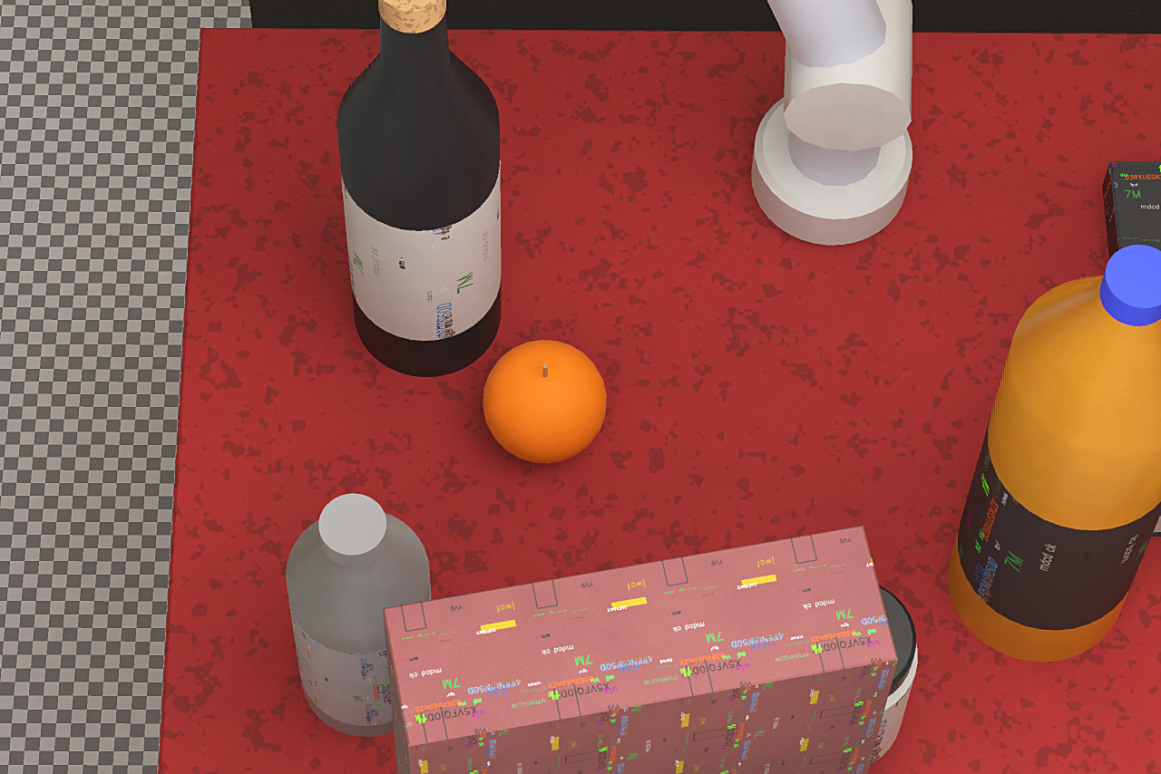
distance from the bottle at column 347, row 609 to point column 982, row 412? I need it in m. 0.38
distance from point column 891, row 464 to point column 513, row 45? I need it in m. 0.32
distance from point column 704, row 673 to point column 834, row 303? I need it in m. 0.45
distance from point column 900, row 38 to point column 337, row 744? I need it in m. 0.44
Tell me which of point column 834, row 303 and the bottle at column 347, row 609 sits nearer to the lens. bottle at column 347, row 609
